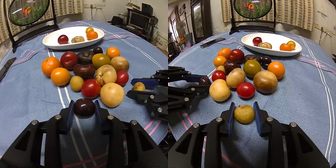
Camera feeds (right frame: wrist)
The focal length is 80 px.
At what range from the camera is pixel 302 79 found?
6.59 inches

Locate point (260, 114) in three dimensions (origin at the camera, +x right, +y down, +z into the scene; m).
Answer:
(0.010, 0.035, 0.085)

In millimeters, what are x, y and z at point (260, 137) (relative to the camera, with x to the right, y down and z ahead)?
(13, 71, 88)

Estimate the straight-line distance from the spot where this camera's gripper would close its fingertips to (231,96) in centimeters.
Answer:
3.2

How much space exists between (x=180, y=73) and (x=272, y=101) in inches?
7.45

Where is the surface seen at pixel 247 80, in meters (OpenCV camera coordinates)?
(-0.009, -0.008, 0.168)

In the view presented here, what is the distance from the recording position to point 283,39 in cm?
34.2

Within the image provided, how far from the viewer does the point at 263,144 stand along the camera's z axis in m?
0.080

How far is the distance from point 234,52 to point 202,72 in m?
0.110

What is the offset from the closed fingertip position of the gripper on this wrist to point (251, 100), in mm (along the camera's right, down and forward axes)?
(10, -9, 5)

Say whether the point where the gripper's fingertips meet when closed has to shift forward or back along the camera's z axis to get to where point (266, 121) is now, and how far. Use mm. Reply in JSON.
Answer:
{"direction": "back", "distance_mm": 55}

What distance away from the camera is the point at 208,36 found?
124.8 cm

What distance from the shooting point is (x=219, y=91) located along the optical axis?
0.375 ft

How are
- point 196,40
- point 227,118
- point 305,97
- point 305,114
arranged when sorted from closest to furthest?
point 227,118 → point 305,114 → point 305,97 → point 196,40

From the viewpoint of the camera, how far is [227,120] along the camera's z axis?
0.244 feet

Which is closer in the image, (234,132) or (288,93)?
(234,132)

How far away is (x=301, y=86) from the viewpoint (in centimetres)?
15.4

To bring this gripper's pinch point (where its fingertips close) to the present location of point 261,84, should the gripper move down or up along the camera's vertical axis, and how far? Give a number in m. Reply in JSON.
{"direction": "up", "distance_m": 0.036}

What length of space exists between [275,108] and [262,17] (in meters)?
1.120

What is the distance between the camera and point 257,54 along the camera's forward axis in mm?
248

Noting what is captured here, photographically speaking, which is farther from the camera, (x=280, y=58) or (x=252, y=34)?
(x=252, y=34)

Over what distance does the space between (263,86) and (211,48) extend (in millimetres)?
333

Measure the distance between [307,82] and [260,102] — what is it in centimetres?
13.2

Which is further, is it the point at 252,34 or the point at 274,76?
the point at 252,34

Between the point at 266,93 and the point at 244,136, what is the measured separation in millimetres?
83

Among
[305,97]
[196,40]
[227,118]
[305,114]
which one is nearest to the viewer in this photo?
[227,118]

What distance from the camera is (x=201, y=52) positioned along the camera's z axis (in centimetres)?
30.2
